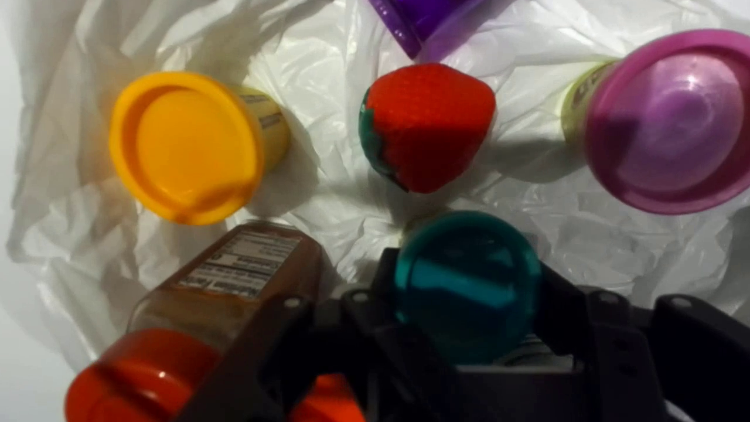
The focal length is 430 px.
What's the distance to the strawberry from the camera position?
about 14.3 cm
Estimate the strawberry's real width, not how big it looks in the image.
about 4.4 cm
